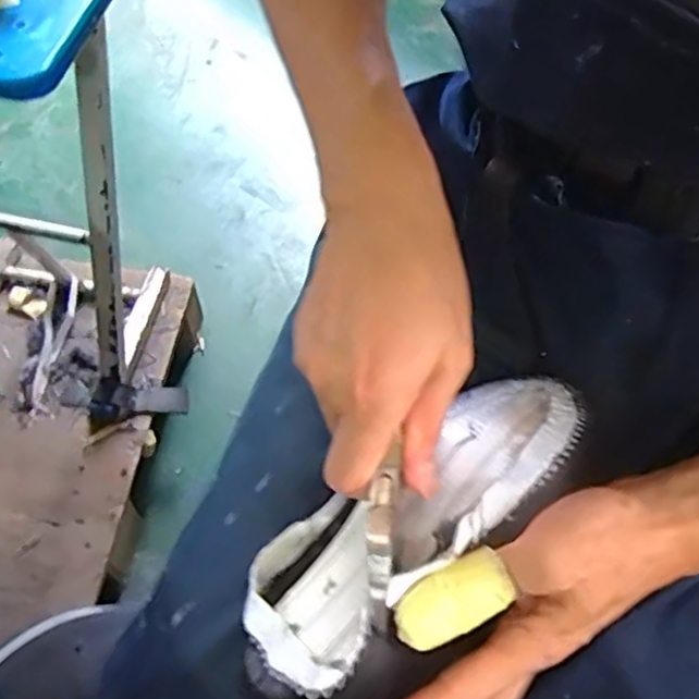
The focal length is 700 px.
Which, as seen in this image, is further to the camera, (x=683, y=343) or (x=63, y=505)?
(x=63, y=505)

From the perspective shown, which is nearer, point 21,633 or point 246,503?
point 246,503

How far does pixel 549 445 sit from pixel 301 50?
0.236m

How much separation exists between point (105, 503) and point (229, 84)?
91.4cm

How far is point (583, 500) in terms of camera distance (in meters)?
0.331

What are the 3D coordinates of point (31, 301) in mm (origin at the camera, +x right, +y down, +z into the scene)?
(-440, -69, 997)

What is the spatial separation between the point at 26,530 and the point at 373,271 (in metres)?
0.706

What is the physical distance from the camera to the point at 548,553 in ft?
1.027

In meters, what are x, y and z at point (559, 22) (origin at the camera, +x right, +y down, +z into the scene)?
(0.091, -0.142, 0.294)

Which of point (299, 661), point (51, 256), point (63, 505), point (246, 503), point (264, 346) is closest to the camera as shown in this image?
point (299, 661)

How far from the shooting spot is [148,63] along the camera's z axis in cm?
141.5

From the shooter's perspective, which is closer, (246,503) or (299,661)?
(299,661)

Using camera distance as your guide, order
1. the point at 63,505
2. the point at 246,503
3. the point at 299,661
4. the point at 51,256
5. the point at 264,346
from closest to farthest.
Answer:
the point at 299,661 < the point at 246,503 < the point at 63,505 < the point at 51,256 < the point at 264,346

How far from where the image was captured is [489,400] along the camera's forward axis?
398 millimetres

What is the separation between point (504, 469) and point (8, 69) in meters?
0.448

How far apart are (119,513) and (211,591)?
1.761ft

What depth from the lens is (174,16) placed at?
1.496 m

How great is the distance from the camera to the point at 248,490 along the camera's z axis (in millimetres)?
384

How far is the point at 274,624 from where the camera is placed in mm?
327

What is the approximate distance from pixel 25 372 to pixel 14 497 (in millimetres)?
160

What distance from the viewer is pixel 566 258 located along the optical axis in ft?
1.232

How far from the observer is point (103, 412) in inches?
36.45

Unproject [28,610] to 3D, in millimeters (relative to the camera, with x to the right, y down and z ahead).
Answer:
(-349, 284, 805)
